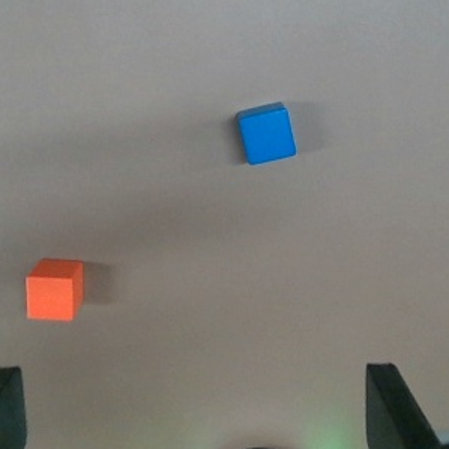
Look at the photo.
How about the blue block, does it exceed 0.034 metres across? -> yes
